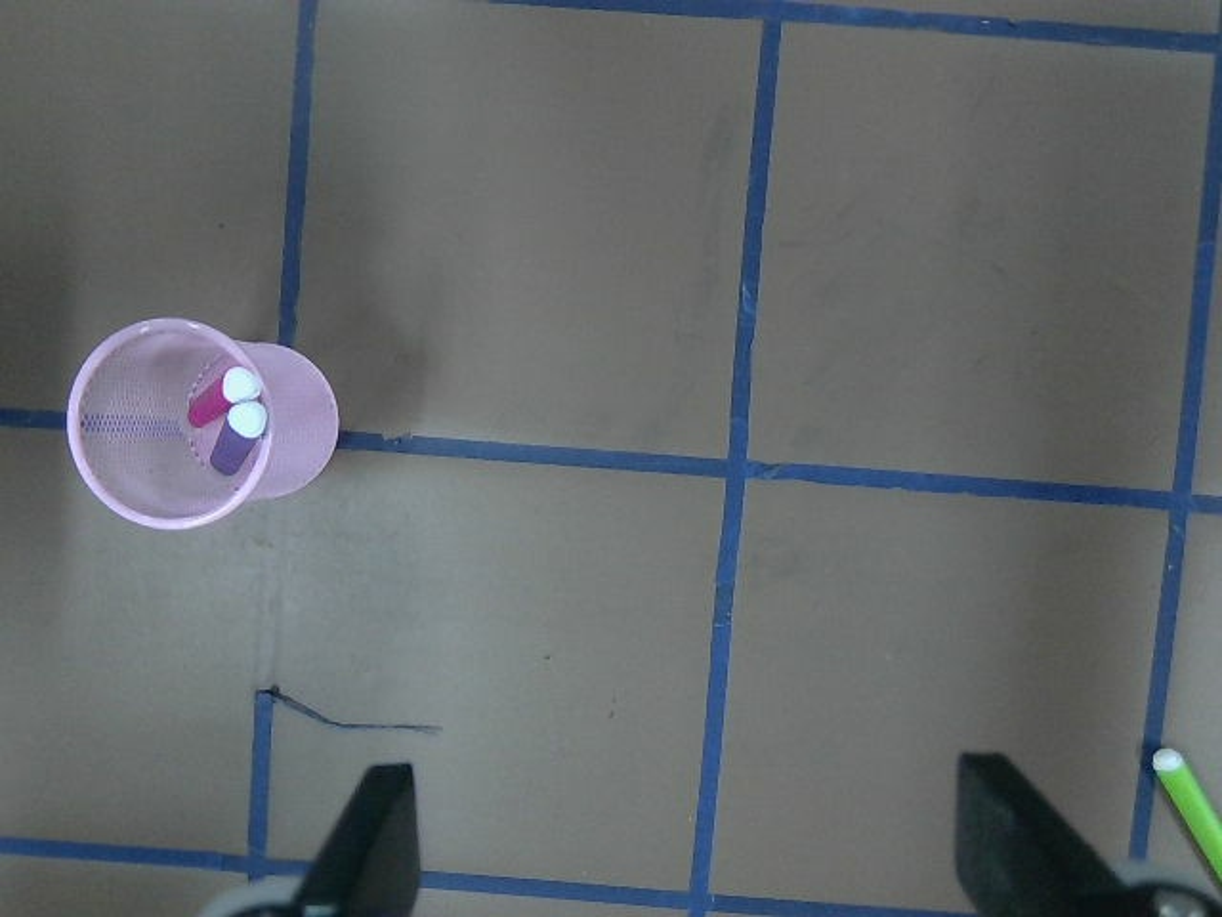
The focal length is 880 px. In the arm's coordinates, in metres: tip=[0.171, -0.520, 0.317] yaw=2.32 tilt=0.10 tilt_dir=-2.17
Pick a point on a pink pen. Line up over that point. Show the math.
Pink pen: pixel (239, 386)
Going straight down, the gripper lands at: (653, 570)
Gap right in the image ~ -0.170 m
Gap up in the image ~ 0.091 m
Image right, in the arm's axes = (cos(yaw), sin(yaw)) = (cos(2.32), sin(2.32)) = (-0.681, 0.732)
Image up, in the arm's axes = (-sin(yaw), cos(yaw)) = (-0.732, -0.681)
Move = gap right * image right + gap up * image up = -0.170 * (-0.681, 0.732) + 0.091 * (-0.732, -0.681) = (0.049, -0.186) m
Target = tip + move = (0.171, -0.520) + (0.049, -0.186) = (0.220, -0.706) m
Distance to move = sqrt(0.049**2 + (-0.186)**2) = 0.192 m
Lined up already (within 0.02 m)? 0.192 >= 0.02, so no
